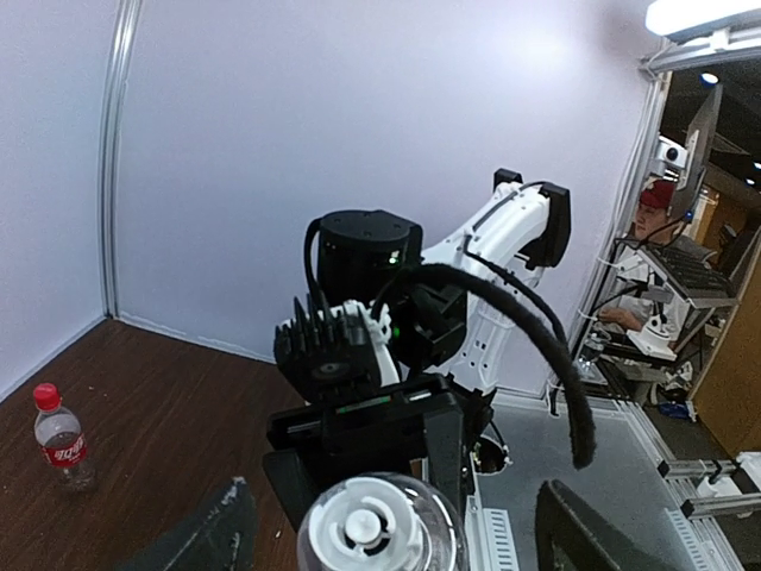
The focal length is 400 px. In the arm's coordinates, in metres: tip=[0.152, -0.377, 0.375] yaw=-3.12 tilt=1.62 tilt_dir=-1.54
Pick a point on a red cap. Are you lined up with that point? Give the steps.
Red cap: at (49, 403)
Spot straight below the gripper: (390, 520)
Error right in the image ≈ -0.341 m
Error up in the image ≈ 0.179 m
Image right, in the arm's axes = (cos(yaw), sin(yaw)) = (cos(-3.12), sin(-3.12)) = (-1.000, -0.022)
Image up, in the arm's axes = (-sin(yaw), cos(yaw)) = (0.022, -1.000)
Move = error right × image right + error up × image up = -0.341 × (-1.000, -0.022) + 0.179 × (0.022, -1.000) = (0.345, -0.171) m
Target = tip + move = (0.152, -0.377) + (0.345, -0.171) = (0.497, -0.548) m
Distance to move = √(0.345² + (-0.171)²) = 0.385 m
Lined up (within 0.02 m)? 0.385 ≥ 0.02, so no
